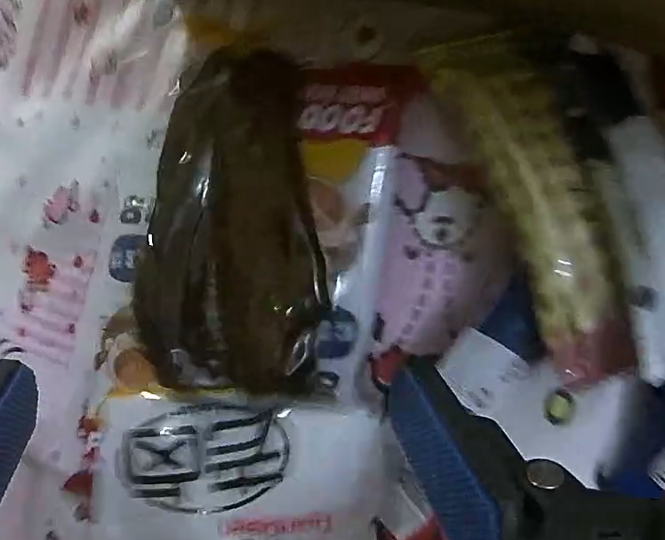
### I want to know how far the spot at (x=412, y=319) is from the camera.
14.3 centimeters.

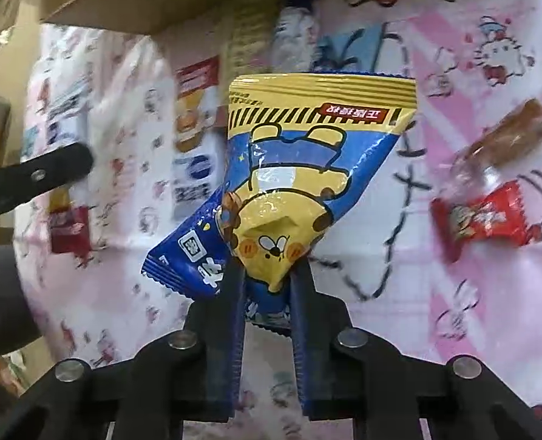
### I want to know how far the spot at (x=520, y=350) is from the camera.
13.1 centimeters.

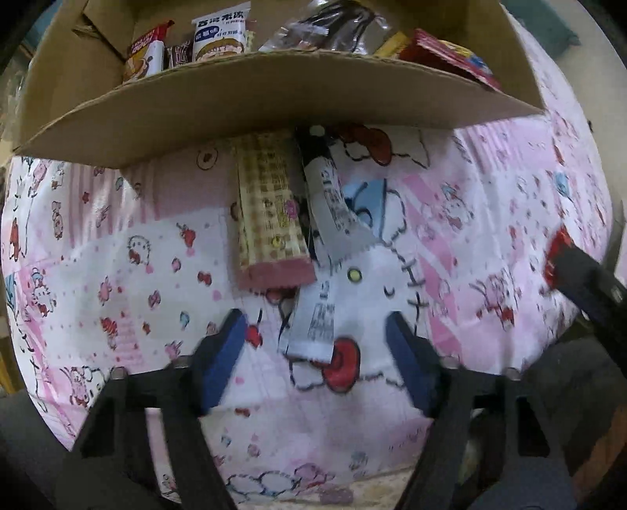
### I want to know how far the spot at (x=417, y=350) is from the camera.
8.3 centimeters.

